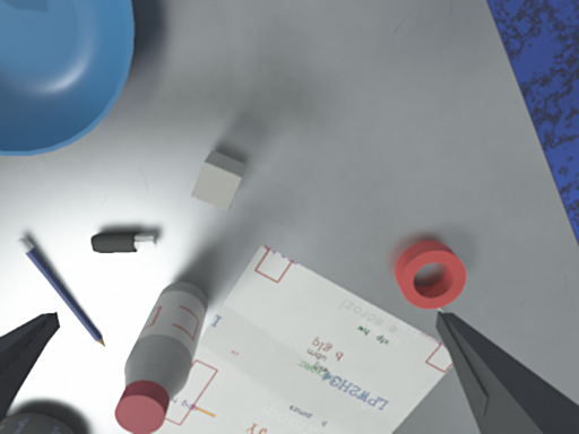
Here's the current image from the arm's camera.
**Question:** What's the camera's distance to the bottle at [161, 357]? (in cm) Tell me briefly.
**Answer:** Looks like 28.8cm.

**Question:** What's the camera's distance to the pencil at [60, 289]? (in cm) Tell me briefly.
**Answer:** Looks like 36.6cm.

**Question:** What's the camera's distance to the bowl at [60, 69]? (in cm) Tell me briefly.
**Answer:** Looks like 31.0cm.

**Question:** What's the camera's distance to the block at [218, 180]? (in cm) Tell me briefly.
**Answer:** Looks like 30.6cm.

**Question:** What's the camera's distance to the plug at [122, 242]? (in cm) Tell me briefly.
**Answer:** Looks like 34.8cm.

